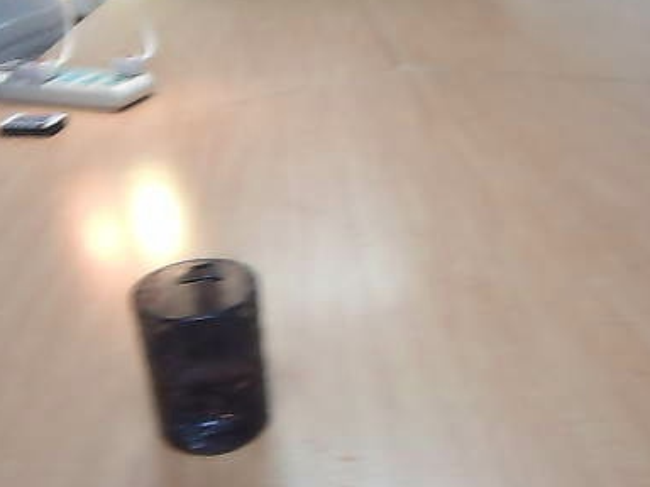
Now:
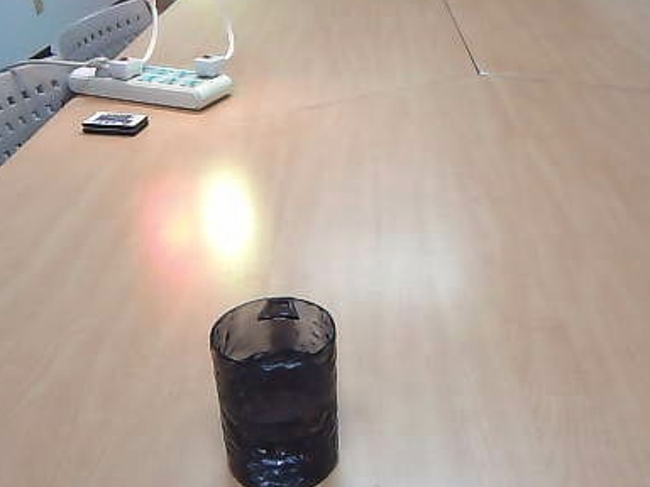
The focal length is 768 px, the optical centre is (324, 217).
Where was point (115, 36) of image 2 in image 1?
[32, 45]
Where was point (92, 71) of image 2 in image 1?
[5, 75]
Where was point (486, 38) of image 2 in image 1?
[405, 35]
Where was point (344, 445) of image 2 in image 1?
[277, 405]
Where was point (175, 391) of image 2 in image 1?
[101, 368]
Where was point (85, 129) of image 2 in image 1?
[0, 131]
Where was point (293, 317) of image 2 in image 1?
[216, 278]
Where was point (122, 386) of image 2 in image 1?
[45, 367]
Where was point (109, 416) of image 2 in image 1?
[32, 397]
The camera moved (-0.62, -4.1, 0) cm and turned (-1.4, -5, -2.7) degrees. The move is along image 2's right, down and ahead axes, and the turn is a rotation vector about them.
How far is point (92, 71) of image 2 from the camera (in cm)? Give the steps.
Same point in image 1: (5, 75)
Lens distortion: small
Corrected for the turn = (5, 75) rotated by (1.4, 5, 2.7) degrees = (87, 47)
Disparity in y = 47 - 71 = -24 px
Pixels from centre = 47 - 217 = -170 px
Depth = (focal length * move down - pixels from centre * move ahead) / disparity = (768 * (-4.1) - (-170) * 0) / (-24) = (-3148.8 - 0) / (-24) = -3148.8 / (-24) = 131.2 cm
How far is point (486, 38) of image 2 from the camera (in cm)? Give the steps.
Same point in image 1: (405, 35)
Lens distortion: small
Corrected for the turn = (405, 35) rotated by (1.4, 5, 2.7) degrees = (483, 18)
Disparity in y = 18 - 38 = -20 px
Pixels from centre = 18 - 217 = -199 px
Depth = (focal length * move down - pixels from centre * move ahead) / disparity = (768 * (-4.1) - (-199) * 0) / (-20) = (-3148.8 - 0) / (-20) = -3148.8 / (-20) = 157.4 cm
